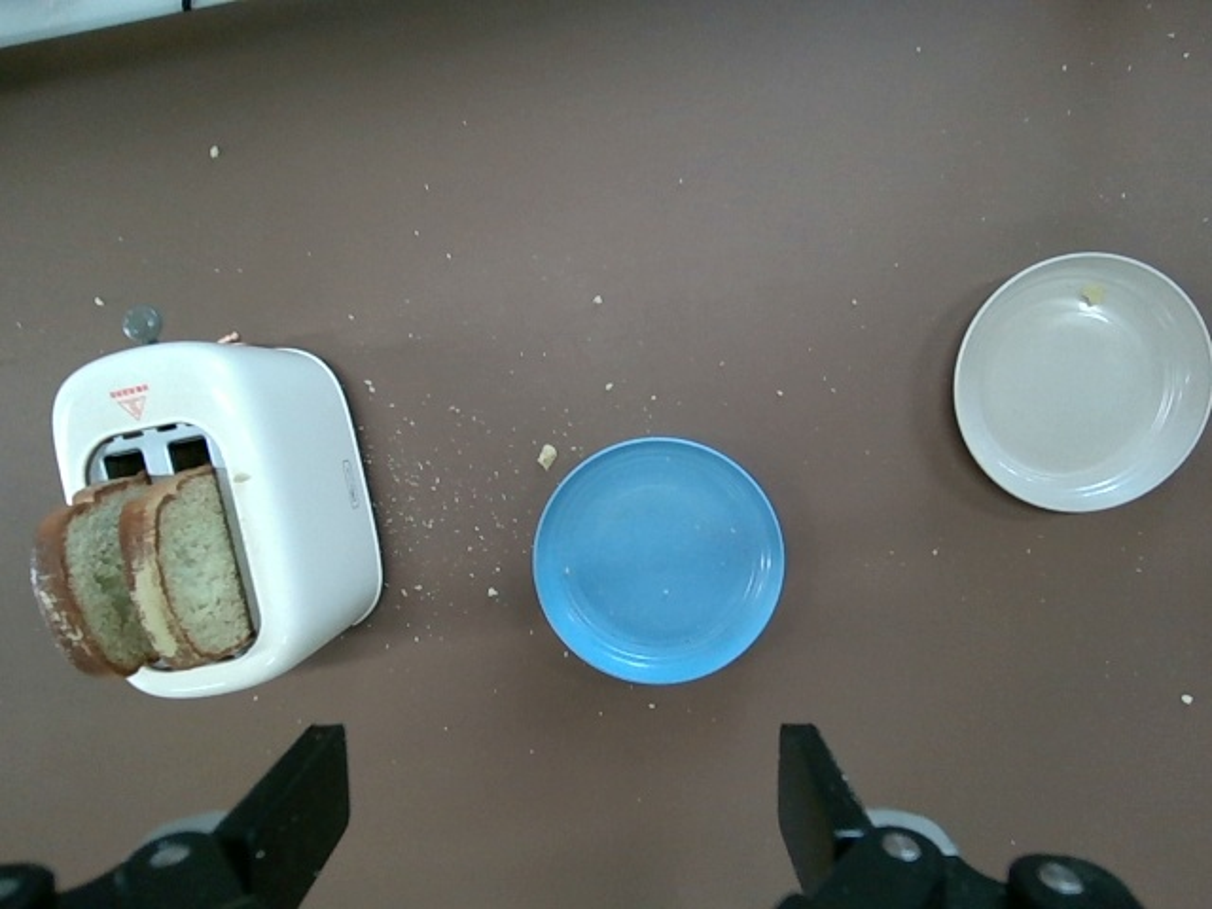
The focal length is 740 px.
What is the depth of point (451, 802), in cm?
62.4
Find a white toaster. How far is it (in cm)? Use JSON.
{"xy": [283, 483], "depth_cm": 46.0}
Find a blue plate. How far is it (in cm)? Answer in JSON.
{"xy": [659, 557], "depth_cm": 59.4}
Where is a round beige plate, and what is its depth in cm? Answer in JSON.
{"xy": [1084, 381], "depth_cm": 56.4}
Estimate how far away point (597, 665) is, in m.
0.587
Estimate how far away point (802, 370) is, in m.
0.585
